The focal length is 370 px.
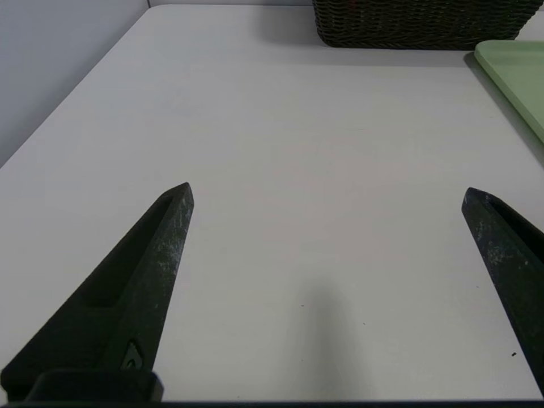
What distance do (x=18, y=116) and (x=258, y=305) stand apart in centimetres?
28.9

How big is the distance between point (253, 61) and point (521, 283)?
383 millimetres

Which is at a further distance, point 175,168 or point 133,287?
point 175,168

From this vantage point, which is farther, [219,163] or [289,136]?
[289,136]

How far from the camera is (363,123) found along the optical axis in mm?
314

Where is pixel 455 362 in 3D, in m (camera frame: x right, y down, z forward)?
(0.087, 0.075, 0.165)

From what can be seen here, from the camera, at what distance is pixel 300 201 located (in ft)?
0.813

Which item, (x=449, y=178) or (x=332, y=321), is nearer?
(x=332, y=321)

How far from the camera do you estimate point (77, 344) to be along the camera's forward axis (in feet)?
0.215

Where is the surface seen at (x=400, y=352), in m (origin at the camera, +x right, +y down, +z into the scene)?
(0.062, 0.071, 0.171)

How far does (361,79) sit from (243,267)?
25.7cm

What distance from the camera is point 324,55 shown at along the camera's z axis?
421mm

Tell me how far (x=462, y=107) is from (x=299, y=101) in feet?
0.500

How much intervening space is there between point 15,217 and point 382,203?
9.56 inches

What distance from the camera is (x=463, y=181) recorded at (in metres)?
0.256

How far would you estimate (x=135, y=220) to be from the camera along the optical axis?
0.242m

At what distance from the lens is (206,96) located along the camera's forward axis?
14.07 inches

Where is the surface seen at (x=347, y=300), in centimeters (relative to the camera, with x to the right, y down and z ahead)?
(4.0, 5.2, 19.3)

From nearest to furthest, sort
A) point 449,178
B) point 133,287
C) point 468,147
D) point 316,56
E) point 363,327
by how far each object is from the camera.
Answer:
point 133,287
point 363,327
point 449,178
point 468,147
point 316,56

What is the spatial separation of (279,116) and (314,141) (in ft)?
0.158

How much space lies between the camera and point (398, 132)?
30.3 centimetres

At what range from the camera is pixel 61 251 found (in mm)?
226

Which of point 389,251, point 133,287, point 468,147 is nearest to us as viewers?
point 133,287
